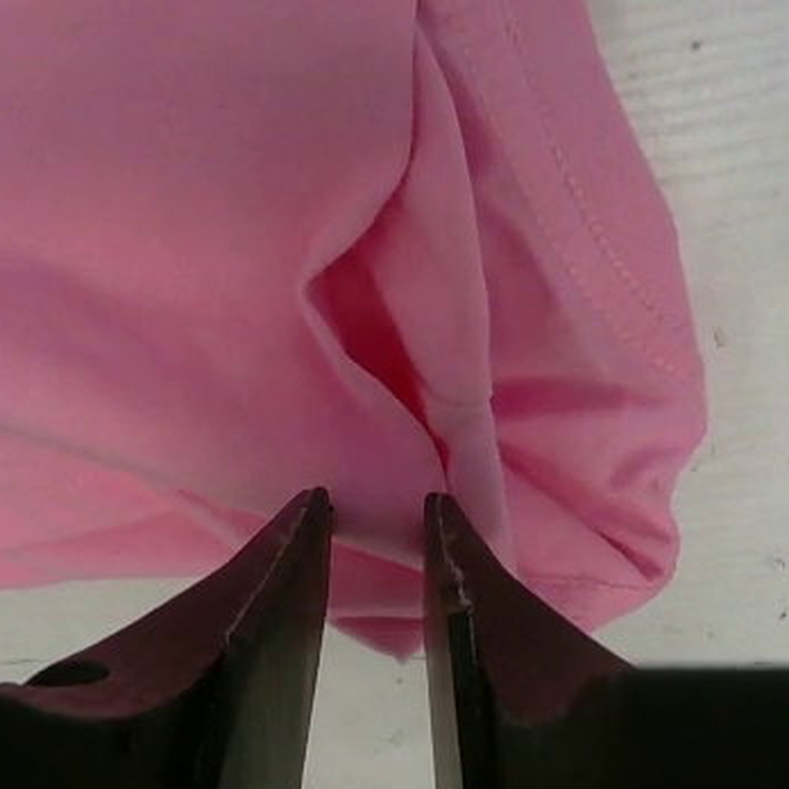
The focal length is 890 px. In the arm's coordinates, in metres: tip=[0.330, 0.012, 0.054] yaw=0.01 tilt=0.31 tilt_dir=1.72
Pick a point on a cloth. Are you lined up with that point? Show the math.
Cloth: at (26, 196)
Where the gripper would land: (383, 432)
Error right in the image ≈ -0.065 m
Error up in the image ≈ 0.042 m
Image right, in the arm's axes = (cos(yaw), sin(yaw)) = (cos(0.01), sin(0.01)) = (1.000, 0.010)
Image up, in the arm's axes = (-sin(yaw), cos(yaw)) = (-0.010, 1.000)
Move = error right × image right + error up × image up = -0.065 × (1.000, 0.010) + 0.042 × (-0.010, 1.000) = (-0.065, 0.041) m
Target = tip + move = (0.330, 0.012) + (-0.065, 0.041) = (0.265, 0.053) m
Distance to move = √((-0.065)² + 0.041²) = 0.077 m
Lined up (within 0.02 m)? 0.077 ≥ 0.02, so no
